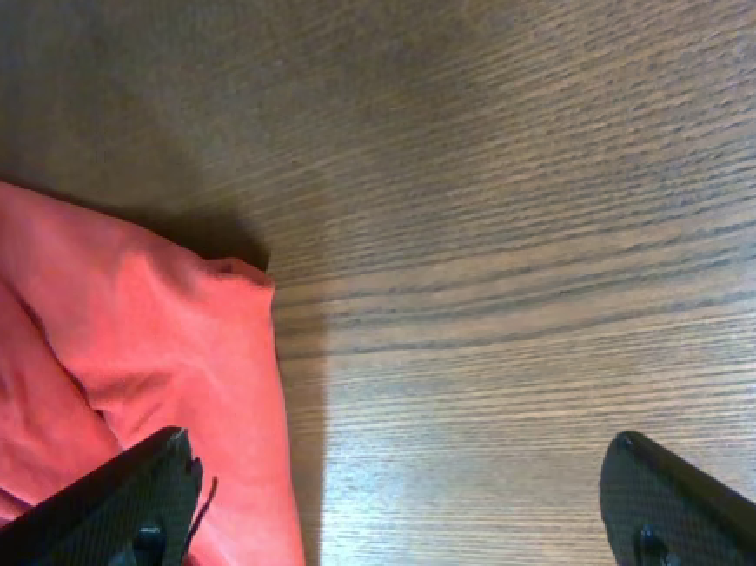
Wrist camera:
- After going 6 cm forward, am I still short of the fabric at pixel 53,337?
[A] Yes [B] No
- [A] Yes
- Do I correct left or right to get aligned with the fabric at pixel 53,337?
[A] left [B] right
- [A] left
